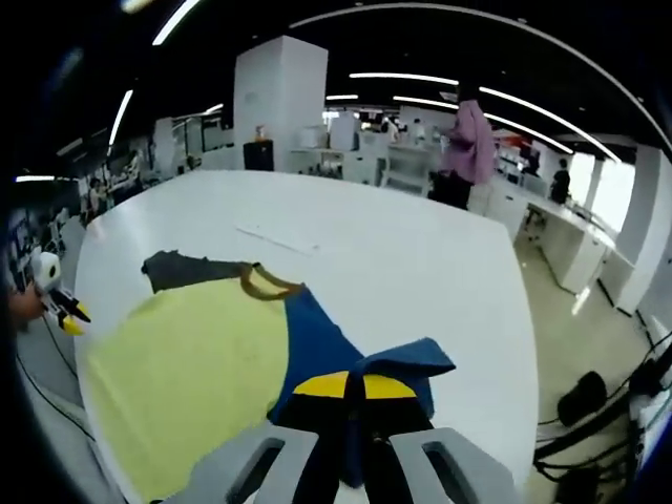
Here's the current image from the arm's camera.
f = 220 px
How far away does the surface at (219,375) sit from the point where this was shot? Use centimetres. 22.3 centimetres
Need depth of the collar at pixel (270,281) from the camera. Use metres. 0.380 metres
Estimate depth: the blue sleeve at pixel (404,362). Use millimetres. 107 millimetres
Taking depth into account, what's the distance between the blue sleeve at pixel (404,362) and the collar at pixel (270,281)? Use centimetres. 32.0 centimetres
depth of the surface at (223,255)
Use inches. 17.5 inches
